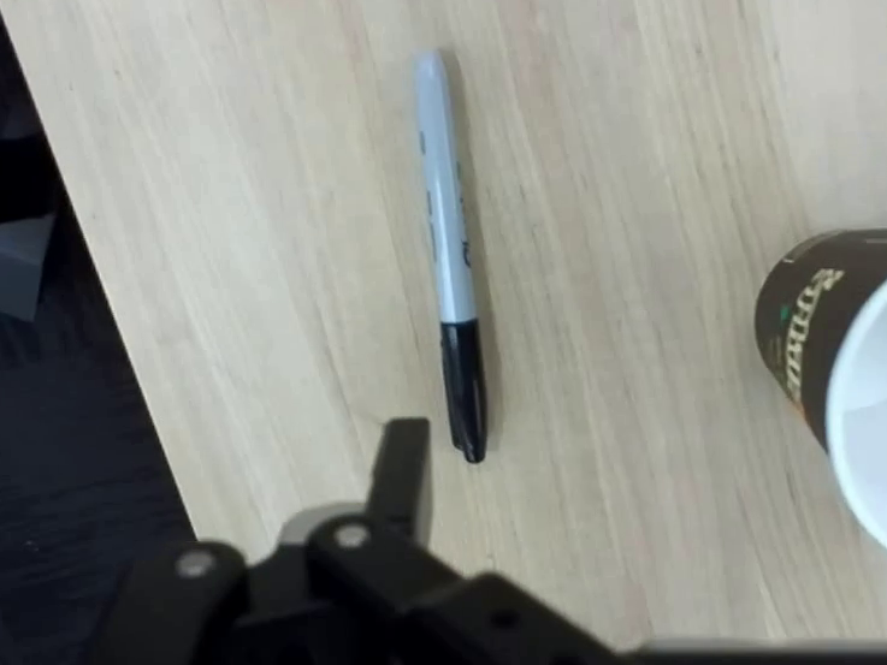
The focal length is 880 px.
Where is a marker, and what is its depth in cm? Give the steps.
Pixel: (433, 104)
Opposite edges: (428, 52), (473, 462)
Size in the image = √((473 − 428)² + (462 − 52)²) = 412 px
Real size ≈ 13.6 cm
Distance = focal length × real size ÷ size in the image = 880 × 13.6 ÷ 412 = 29.0 cm
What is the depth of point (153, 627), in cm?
9.5
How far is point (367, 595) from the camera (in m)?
0.103
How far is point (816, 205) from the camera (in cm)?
29.8
